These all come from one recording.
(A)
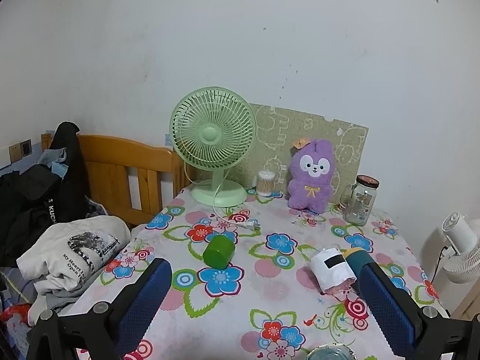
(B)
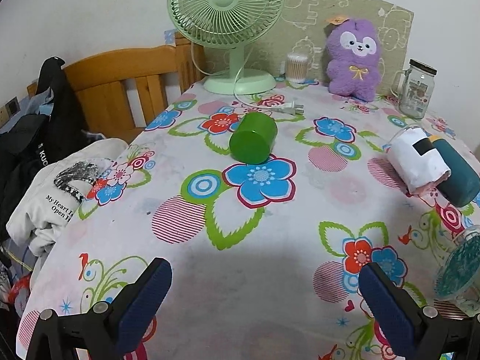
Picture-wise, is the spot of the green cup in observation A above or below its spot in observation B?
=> below
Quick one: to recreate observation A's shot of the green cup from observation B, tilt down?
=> no
